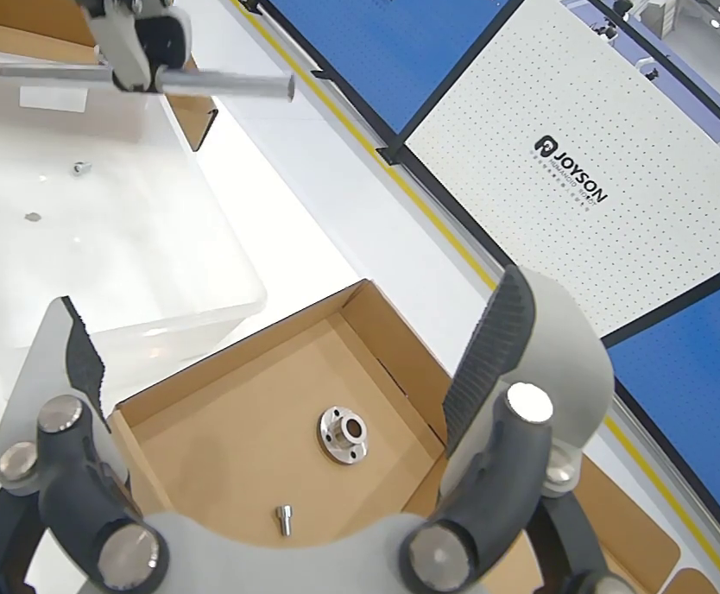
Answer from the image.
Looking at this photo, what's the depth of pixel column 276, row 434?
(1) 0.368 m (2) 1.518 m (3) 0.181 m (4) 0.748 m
1
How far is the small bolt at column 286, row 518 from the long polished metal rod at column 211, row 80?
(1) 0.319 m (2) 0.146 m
1
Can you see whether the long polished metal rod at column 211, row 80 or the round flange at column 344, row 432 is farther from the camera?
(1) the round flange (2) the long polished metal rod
1
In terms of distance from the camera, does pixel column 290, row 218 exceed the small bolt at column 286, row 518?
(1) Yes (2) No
1
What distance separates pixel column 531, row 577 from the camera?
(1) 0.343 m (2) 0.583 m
1
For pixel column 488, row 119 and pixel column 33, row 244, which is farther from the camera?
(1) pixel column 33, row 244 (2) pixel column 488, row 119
2
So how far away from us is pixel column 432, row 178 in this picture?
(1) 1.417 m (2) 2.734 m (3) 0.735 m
1
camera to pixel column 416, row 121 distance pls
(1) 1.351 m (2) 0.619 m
1
